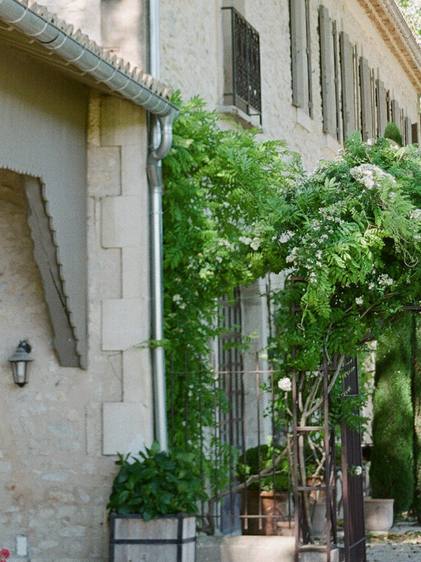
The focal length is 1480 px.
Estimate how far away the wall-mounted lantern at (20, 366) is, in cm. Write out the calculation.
Edges: (26, 339), (16, 385)
True span ≈ 30.3 cm
Span in the image = √((26 - 16)² + (385 - 339)²) = 47 px
Distance from the camera = focal length · true span / span in the image = 1480 · 30.3 / 47 = 954.1 cm
